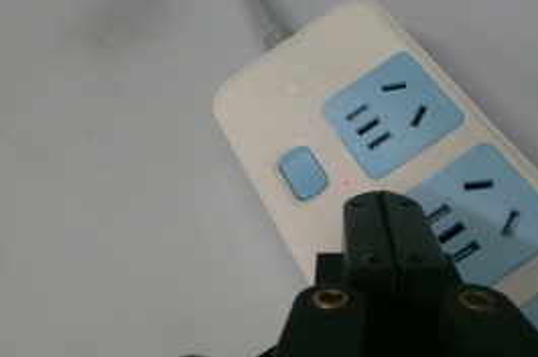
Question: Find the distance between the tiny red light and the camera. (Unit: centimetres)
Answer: 13.3

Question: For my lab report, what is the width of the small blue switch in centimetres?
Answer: 1.1

